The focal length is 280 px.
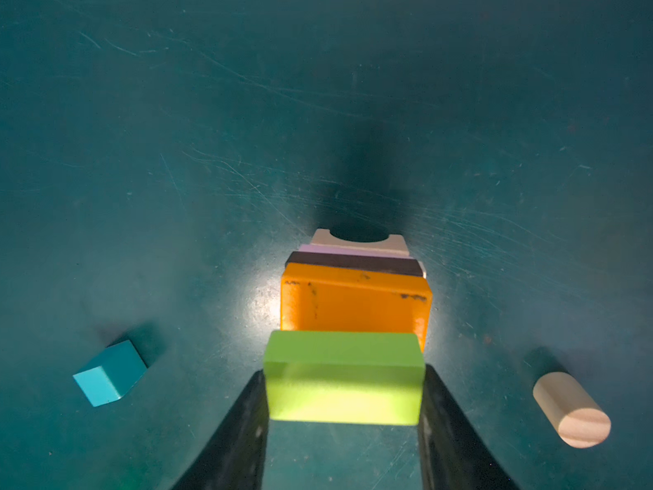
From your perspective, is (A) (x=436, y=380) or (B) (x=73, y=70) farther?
(B) (x=73, y=70)

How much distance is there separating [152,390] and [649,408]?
0.397 meters

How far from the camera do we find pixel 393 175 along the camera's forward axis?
6.82 inches

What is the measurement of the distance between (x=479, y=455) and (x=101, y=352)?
305 millimetres

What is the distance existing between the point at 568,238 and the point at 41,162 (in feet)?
1.199

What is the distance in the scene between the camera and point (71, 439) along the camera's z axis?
0.989ft

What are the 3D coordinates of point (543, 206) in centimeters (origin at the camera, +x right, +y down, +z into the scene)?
(13.6, -2.3, 16.8)

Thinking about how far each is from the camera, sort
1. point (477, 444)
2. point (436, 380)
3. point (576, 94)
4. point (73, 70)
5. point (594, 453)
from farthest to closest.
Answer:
point (594, 453), point (73, 70), point (576, 94), point (436, 380), point (477, 444)

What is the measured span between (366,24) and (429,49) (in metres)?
0.038

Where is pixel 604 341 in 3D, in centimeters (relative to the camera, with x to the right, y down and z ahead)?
(19.2, 6.2, 19.2)

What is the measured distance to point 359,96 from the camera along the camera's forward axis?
161 millimetres

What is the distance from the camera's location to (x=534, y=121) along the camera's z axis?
153mm

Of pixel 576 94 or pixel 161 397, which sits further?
pixel 161 397

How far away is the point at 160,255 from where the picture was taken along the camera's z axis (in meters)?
0.215

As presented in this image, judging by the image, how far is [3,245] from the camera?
0.760 ft

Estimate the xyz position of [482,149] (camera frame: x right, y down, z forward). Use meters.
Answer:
(0.094, -0.054, 0.162)

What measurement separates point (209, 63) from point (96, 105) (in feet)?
0.281

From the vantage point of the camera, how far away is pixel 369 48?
0.152 meters

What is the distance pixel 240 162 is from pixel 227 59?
58 mm

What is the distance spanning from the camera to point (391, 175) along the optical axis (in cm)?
17.3

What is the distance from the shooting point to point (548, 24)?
0.137 meters

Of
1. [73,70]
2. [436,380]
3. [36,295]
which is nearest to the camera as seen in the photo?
[436,380]
